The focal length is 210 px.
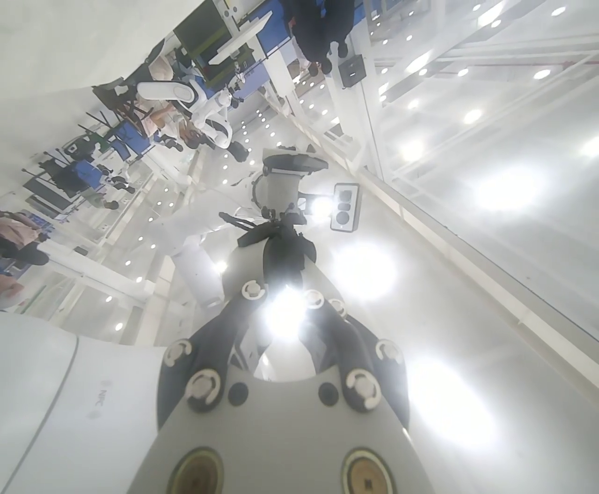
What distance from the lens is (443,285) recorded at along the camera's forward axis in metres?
3.990

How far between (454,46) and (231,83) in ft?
22.294

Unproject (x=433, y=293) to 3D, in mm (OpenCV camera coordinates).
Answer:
(2789, 918, 4013)

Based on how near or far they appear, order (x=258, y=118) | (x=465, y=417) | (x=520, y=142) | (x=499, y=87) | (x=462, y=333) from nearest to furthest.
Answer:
(x=465, y=417) → (x=462, y=333) → (x=520, y=142) → (x=499, y=87) → (x=258, y=118)

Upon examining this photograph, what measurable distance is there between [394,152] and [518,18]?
10.894ft

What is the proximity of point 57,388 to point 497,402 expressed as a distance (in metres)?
4.617

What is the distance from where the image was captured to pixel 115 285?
4.698 metres

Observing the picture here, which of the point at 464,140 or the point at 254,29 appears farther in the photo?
the point at 464,140

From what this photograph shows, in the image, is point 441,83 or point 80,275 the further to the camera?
point 441,83

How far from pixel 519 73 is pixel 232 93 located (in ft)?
21.436

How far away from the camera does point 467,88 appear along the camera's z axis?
17.085 feet

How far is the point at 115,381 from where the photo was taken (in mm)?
267

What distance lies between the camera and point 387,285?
4.569 meters

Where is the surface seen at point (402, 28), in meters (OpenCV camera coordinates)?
(2.725, -5.169, 4.981)

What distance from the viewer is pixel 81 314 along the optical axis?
4.289m

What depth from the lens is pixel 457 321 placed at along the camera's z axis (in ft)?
11.826

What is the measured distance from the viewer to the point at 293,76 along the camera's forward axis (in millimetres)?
6014

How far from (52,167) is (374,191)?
22.632 feet

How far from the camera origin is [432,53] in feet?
17.485

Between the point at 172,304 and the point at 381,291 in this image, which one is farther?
the point at 172,304

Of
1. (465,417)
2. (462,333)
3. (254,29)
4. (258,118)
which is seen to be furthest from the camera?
(258,118)

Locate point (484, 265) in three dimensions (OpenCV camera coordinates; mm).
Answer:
(3315, 347, 3521)

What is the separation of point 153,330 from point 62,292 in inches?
73.25
